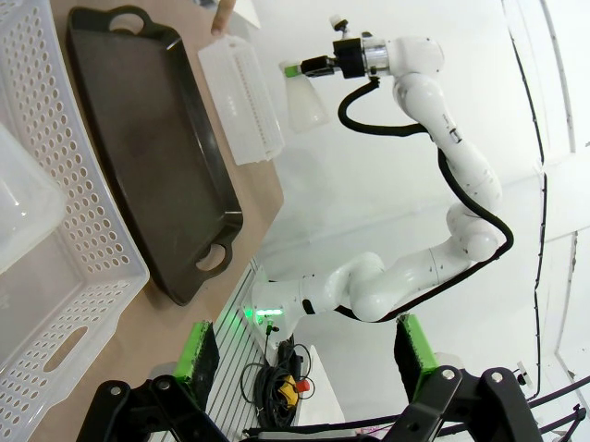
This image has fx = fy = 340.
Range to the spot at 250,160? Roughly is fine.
Close to 71cm.

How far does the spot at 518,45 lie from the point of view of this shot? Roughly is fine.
About 122cm from the camera.

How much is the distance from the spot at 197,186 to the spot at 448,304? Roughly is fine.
About 179cm.

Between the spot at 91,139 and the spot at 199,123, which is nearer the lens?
Closer: the spot at 91,139

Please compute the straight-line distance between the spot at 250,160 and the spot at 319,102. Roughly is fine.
It's about 21cm.

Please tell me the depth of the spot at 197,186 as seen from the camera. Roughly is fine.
The spot at 197,186 sits about 54cm away.

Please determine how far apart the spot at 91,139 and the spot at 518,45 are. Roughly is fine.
Somewhere around 178cm.

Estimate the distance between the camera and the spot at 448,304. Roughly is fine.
It's roughly 184cm from the lens.

